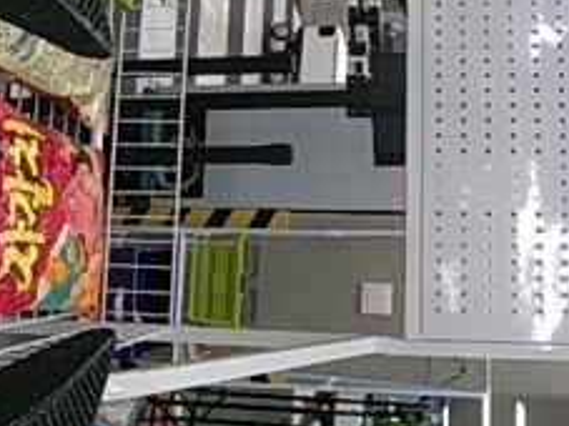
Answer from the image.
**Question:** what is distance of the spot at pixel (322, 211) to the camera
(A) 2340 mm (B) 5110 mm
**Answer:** A

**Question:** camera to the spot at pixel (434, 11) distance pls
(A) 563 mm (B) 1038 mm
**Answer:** A

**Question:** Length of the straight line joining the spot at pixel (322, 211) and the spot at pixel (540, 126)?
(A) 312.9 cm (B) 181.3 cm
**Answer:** B

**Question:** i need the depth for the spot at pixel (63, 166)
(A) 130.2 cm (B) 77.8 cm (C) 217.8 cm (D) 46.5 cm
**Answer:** D

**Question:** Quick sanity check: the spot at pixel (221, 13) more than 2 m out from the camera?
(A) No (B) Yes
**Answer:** B

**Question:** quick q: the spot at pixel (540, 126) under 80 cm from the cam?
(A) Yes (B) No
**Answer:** A

